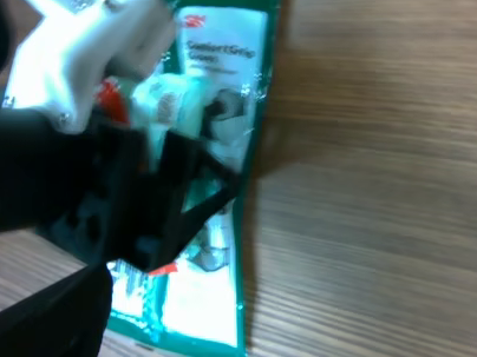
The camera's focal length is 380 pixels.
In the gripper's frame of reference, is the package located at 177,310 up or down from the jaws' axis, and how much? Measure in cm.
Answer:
17.8 centimetres down
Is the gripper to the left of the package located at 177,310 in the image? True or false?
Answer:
false
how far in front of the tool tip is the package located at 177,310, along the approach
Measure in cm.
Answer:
15.0 centimetres
